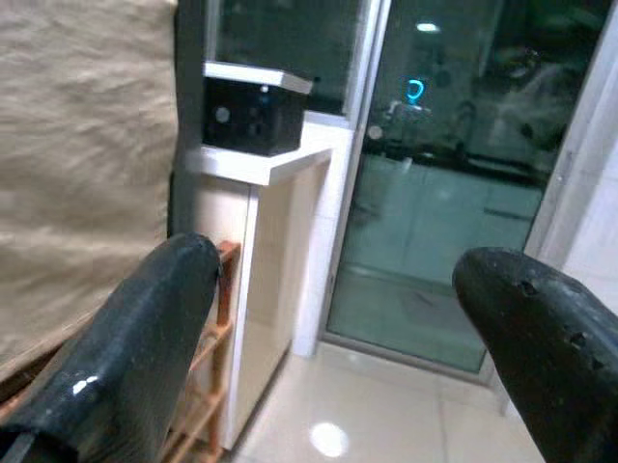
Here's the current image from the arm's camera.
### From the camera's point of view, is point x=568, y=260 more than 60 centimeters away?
yes

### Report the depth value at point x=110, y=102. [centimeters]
About 37.5 centimeters.

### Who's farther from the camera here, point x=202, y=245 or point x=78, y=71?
Point x=78, y=71 is the farther one.

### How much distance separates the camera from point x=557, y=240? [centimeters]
Estimated at 108.3 centimeters.

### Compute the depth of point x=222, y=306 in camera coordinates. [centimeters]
78.1 centimeters from the camera.

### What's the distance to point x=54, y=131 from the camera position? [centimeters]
The camera is 32.6 centimeters from point x=54, y=131.

